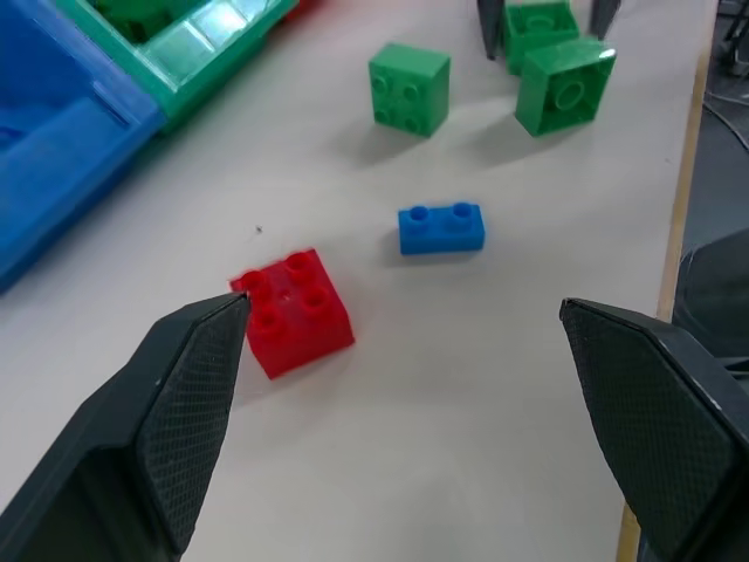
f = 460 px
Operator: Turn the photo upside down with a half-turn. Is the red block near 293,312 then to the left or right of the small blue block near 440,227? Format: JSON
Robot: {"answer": "right"}
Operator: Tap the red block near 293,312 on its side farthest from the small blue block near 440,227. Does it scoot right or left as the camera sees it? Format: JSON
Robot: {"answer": "right"}
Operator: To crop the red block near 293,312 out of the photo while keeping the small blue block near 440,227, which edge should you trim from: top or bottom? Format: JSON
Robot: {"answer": "bottom"}
